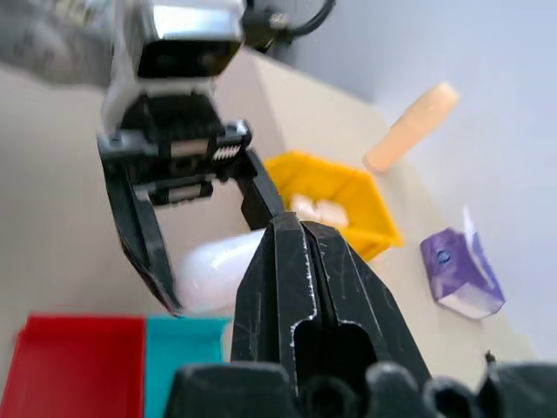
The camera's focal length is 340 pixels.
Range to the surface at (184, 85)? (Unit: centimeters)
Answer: The distance from the camera to the surface at (184, 85) is 16.7 cm.
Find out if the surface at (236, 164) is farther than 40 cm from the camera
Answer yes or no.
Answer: No.
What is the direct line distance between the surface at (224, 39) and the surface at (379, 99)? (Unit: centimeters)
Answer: As the crow flies, the surface at (224, 39) to the surface at (379, 99) is 79.9 cm.
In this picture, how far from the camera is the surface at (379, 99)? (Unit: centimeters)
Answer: The distance between the lens and the surface at (379, 99) is 85.5 cm.
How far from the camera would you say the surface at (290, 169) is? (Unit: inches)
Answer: The z-distance from the camera to the surface at (290, 169) is 16.5 in.
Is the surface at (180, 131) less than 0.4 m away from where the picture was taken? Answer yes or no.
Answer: Yes.
